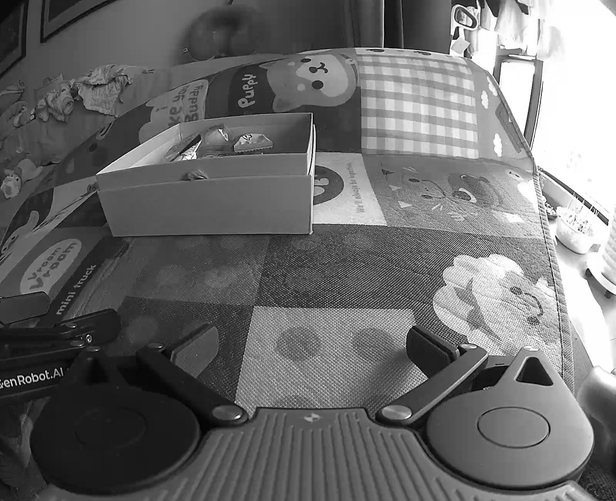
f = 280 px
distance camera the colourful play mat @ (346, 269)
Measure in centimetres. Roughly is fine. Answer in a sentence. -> The camera is separated from the colourful play mat @ (346, 269) by 21 centimetres.
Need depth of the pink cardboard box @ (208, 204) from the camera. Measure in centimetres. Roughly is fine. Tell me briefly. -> The depth of the pink cardboard box @ (208, 204) is 22 centimetres.
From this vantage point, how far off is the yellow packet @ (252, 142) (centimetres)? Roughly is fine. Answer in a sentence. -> The camera sees the yellow packet @ (252, 142) at a depth of 26 centimetres.
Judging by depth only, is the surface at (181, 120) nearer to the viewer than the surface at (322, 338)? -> No.
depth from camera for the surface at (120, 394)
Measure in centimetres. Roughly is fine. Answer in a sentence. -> Measured from the camera, the surface at (120, 394) is 5 centimetres away.
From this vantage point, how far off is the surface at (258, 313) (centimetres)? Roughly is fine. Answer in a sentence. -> The image puts the surface at (258, 313) at a depth of 17 centimetres.
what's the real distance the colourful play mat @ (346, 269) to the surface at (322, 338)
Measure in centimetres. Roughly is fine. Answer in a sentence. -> From the colourful play mat @ (346, 269) to the surface at (322, 338) it is 6 centimetres.
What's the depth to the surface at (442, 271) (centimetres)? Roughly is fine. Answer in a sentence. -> Along the camera's viewing axis, the surface at (442, 271) is 20 centimetres out.
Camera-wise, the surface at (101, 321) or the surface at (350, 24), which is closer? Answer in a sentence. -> Looking at the surface at (101, 321) and the surface at (350, 24), what sits nearer the lens is the surface at (101, 321).
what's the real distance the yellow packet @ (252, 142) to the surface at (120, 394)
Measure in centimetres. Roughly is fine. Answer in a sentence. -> Going straight from the yellow packet @ (252, 142) to the surface at (120, 394) covers 25 centimetres.
